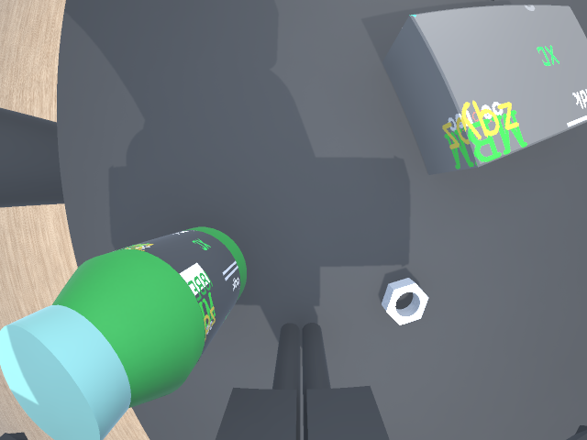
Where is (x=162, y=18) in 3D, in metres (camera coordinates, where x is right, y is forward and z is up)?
(-0.076, 0.132, 0.117)

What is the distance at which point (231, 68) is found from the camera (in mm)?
134

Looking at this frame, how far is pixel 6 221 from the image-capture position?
0.91m

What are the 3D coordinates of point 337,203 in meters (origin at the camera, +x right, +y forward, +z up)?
(0.021, 0.137, 0.008)

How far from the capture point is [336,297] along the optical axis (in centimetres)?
14.1

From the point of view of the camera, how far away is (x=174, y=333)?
0.06 m

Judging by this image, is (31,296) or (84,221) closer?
(84,221)

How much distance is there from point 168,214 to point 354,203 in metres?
0.09

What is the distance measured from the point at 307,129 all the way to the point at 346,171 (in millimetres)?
27

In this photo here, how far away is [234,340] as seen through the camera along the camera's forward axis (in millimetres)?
145

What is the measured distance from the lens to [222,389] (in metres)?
0.15

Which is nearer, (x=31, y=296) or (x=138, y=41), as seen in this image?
(x=138, y=41)

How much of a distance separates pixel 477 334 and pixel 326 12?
0.20 meters

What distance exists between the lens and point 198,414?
0.15 meters

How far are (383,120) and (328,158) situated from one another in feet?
0.11

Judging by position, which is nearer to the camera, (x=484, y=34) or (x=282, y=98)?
(x=484, y=34)

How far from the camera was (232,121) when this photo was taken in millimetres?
136
